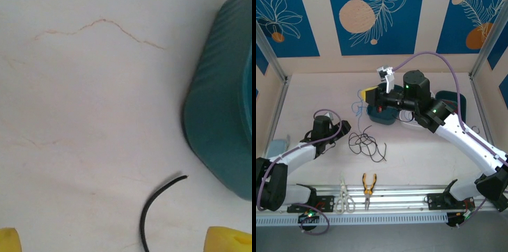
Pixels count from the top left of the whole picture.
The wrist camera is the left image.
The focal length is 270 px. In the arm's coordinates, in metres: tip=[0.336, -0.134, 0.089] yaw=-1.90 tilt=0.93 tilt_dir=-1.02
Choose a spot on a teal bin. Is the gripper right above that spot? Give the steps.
Teal bin: pixel (232, 112)
Where the gripper would land: (26, 226)
Offset right in the picture ~ 0.124 m
Offset up in the picture ~ 0.074 m
Picture right, in the arm's axes = (cos(yaw), sin(yaw)) = (cos(-1.90), sin(-1.90)) = (-0.323, -0.946)
Picture up, in the arm's axes = (-sin(yaw), cos(yaw)) = (0.946, -0.323)
Move = offset right * picture right + offset up * picture up = 0.124 * (-0.323, -0.946) + 0.074 * (0.946, -0.323) = (0.030, -0.141) m
Target = tip + move = (0.336, -0.134) + (0.030, -0.141) = (0.366, -0.275) m
Distance to move = sqrt(0.030**2 + (-0.141)**2) = 0.144 m
Lined up (within 0.02 m)? 0.144 >= 0.02, so no
